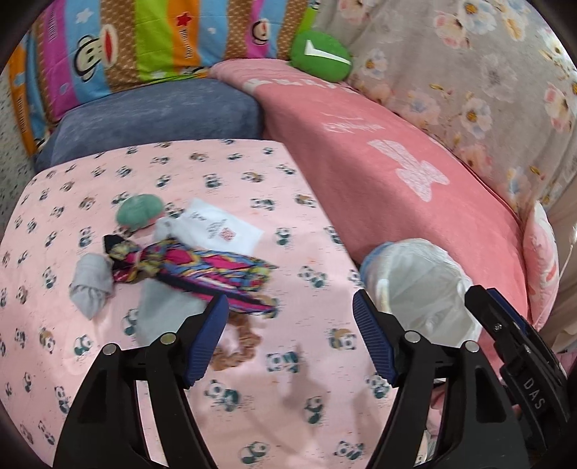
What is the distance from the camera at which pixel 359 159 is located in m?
0.467

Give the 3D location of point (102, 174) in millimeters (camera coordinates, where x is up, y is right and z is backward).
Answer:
(112, -351, -295)

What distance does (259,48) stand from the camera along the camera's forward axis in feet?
2.631

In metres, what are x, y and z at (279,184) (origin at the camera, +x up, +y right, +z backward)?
(0.087, -0.018, -0.385)

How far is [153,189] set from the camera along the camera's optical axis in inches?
11.91

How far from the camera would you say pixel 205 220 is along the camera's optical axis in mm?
280

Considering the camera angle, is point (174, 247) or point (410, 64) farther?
point (410, 64)

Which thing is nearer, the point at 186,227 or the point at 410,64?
the point at 186,227

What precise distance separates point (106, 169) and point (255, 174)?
0.992 feet

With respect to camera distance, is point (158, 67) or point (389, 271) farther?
point (158, 67)

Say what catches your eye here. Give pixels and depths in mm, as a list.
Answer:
- pink blanket [397,162]: 485 mm
- panda-print cloth [274,188]: 375 mm

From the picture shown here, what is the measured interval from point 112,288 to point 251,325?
6.89 inches

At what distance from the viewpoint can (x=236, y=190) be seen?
0.349m

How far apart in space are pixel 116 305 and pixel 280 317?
0.196 m

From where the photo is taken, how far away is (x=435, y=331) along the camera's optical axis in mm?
362

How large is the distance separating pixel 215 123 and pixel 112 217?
0.486 metres

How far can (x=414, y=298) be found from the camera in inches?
17.17

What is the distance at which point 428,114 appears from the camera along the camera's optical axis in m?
0.784
